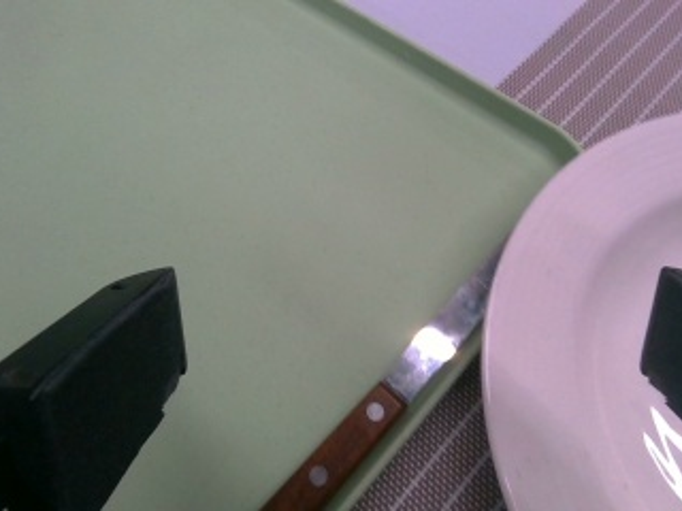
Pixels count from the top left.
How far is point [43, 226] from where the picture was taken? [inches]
8.5 in

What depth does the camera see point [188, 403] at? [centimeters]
17.6 cm

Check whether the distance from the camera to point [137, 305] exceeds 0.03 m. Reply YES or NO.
YES

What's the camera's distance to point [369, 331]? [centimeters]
18.1 cm

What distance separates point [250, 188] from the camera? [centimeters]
21.4 cm

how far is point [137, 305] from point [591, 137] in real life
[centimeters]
21.1 cm

